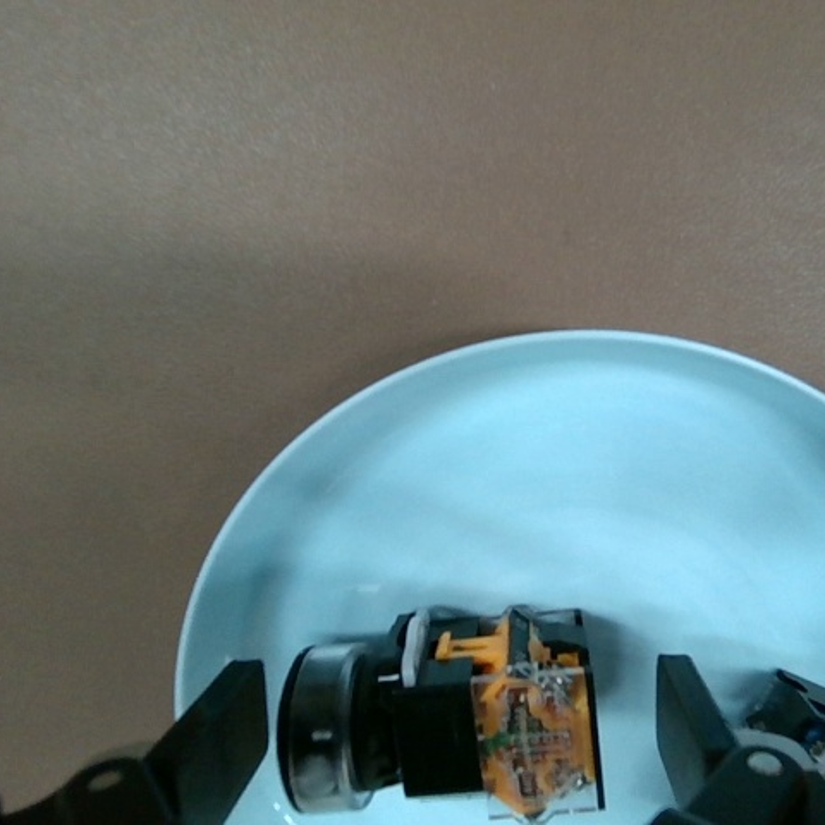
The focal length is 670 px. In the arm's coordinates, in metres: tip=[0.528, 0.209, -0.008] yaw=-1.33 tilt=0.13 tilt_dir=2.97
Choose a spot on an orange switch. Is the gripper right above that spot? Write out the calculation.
Orange switch: at (470, 708)
Where the gripper would land: (465, 671)
Offset right in the picture ≈ 0.005 m
Offset up in the picture ≈ 0.010 m, ignoring height (the point only appears below the landing spot because of the viewpoint)
Picture right, in the arm's axes = (cos(yaw), sin(yaw)) = (cos(-1.33), sin(-1.33)) = (0.238, -0.971)
Picture up, in the arm's axes = (-sin(yaw), cos(yaw)) = (0.971, 0.238)
Move = offset right × picture right + offset up × picture up = 0.005 × (0.238, -0.971) + 0.010 × (0.971, 0.238) = (0.011, -0.002) m
Goal = tip + move = (0.528, 0.209) + (0.011, -0.002) = (0.539, 0.207) m
Length of the move = √(0.011² + (-0.002)²) = 0.011 m
Lined up (within 0.02 m)? 0.011 < 0.02, so yes
